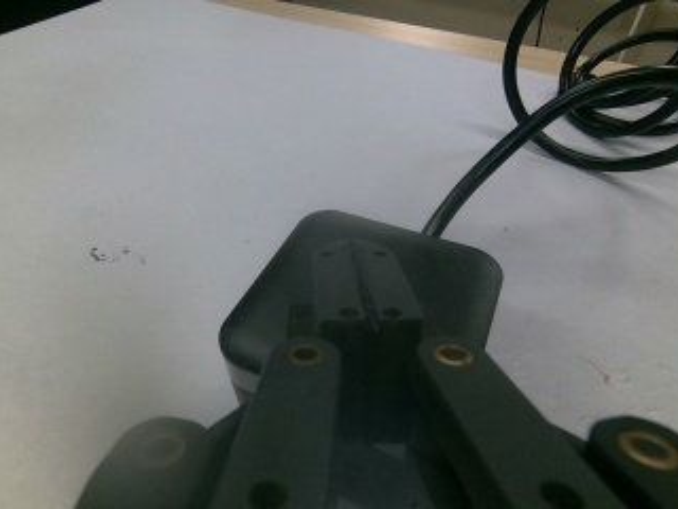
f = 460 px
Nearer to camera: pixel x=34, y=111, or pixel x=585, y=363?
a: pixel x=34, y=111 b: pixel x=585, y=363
b
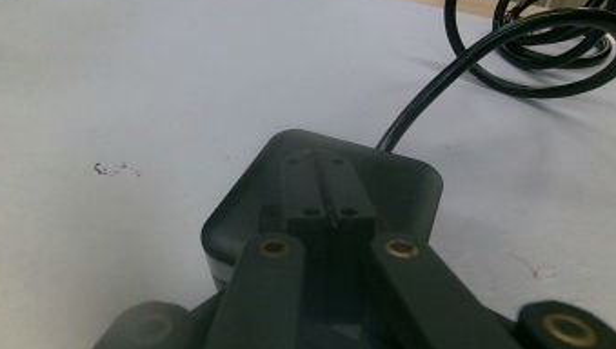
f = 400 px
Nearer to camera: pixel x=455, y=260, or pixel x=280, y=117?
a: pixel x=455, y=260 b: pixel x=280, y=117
a
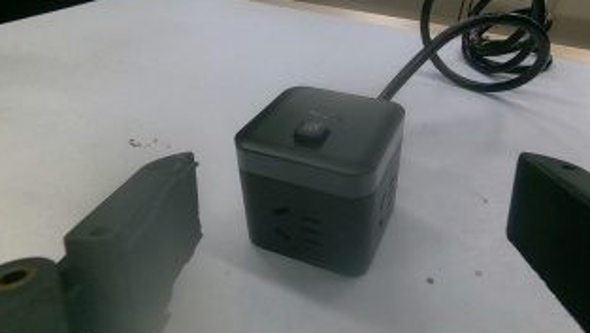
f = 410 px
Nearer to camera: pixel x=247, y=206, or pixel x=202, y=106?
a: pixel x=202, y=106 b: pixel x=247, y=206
b
